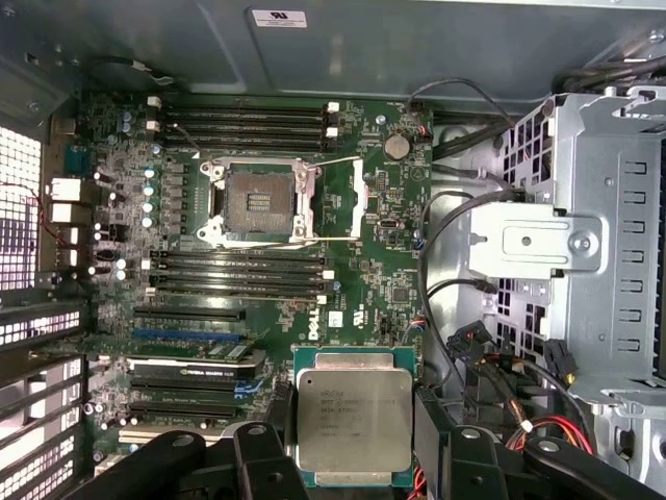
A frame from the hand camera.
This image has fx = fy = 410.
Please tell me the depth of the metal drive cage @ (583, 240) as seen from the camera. about 26.3 cm
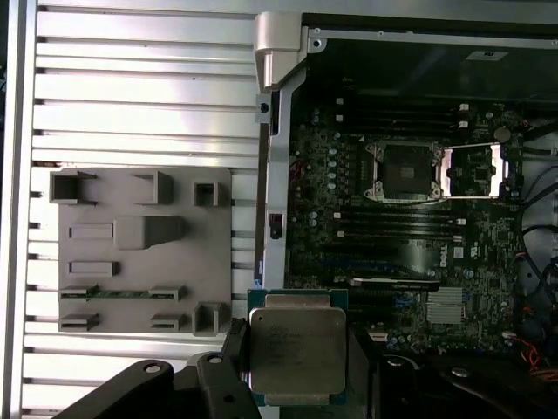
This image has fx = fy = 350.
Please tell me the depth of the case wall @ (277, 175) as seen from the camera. about 26.9 cm
